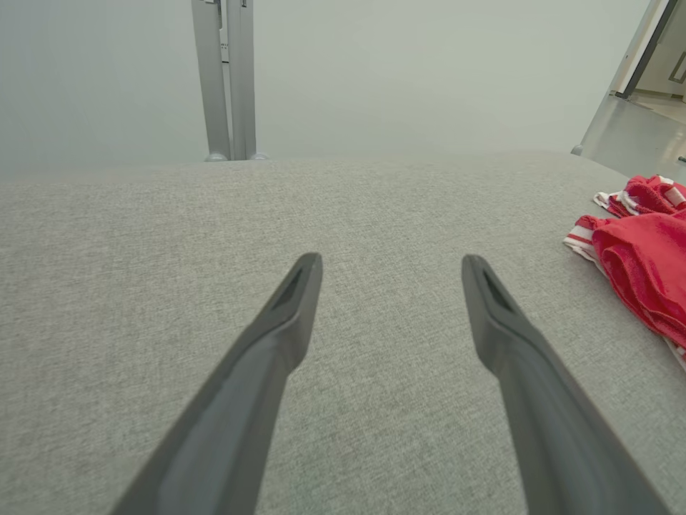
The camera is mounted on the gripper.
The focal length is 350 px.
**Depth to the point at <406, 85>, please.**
I'd estimate 25.8 inches.

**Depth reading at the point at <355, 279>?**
I'd estimate 8.3 inches.

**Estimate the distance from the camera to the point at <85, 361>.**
Close to 6.2 inches.

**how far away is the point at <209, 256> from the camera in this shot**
Depth: 8.5 inches.

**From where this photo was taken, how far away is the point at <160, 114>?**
Estimated at 21.8 inches.

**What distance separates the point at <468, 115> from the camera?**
Around 29.6 inches.

